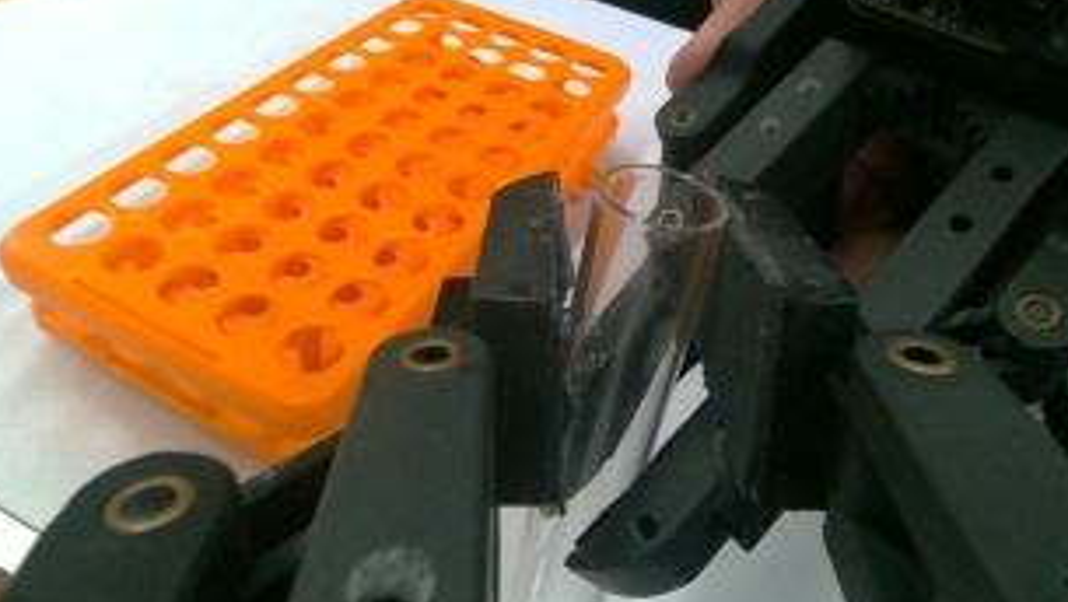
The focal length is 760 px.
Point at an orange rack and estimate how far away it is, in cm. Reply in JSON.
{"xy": [257, 250], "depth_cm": 24.6}
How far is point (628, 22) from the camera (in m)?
0.498
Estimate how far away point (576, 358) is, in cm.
8.5
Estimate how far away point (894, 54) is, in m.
0.124
